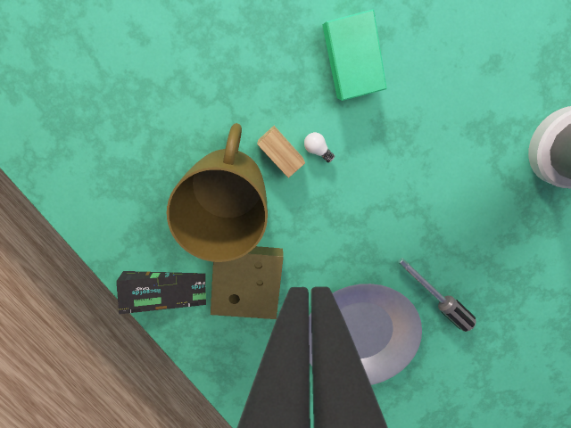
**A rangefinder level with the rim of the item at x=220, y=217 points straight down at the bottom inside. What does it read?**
~10 cm

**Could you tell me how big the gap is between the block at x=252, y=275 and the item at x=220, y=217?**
~3 cm

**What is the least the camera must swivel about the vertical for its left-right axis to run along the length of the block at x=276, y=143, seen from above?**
~48 deg

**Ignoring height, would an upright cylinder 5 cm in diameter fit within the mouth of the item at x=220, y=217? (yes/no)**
yes

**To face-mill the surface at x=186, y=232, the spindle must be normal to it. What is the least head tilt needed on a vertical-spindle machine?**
~89 deg

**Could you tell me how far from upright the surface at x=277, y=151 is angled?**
~90 deg

